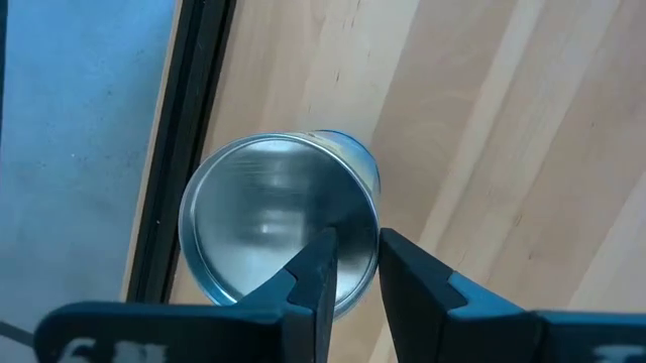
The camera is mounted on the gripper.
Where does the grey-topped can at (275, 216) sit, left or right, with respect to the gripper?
left
